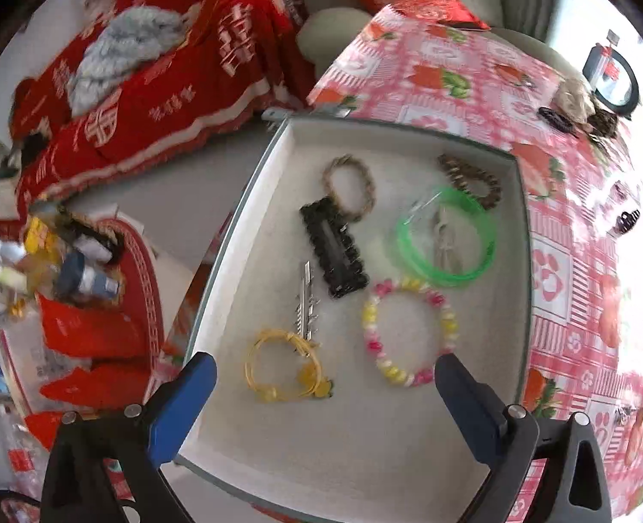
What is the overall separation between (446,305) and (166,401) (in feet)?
0.539

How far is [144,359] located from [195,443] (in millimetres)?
338

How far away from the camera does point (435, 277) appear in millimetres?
167

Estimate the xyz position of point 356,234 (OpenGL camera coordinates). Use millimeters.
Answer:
(26, 20, -192)

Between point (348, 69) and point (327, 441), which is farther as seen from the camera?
point (348, 69)

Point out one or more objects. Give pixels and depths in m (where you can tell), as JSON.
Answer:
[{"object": "black clip", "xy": [333, 247], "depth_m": 0.183}, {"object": "pink-and-yellow bead bracelet", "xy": [372, 315]}, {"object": "brown spiral tie", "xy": [472, 178]}, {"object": "braided tie", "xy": [367, 186]}, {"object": "grey-rimmed jewelry tray", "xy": [525, 242], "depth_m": 0.146}, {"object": "yellow wire bracelet", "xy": [279, 334]}]

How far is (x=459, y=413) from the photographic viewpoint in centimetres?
7.4

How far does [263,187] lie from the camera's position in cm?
20.4

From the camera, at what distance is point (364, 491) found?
125 mm

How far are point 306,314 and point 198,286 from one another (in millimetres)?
83

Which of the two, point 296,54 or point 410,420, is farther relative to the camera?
point 296,54

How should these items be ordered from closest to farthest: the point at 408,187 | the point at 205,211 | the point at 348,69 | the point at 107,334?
the point at 408,187
the point at 348,69
the point at 107,334
the point at 205,211

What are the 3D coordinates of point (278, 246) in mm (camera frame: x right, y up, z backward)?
(-33, 11, -200)

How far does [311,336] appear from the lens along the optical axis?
169 millimetres

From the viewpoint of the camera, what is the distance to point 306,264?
18.5 cm

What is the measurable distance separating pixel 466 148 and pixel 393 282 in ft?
0.438

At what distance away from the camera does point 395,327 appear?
0.163m

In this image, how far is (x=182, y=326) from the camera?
0.169m
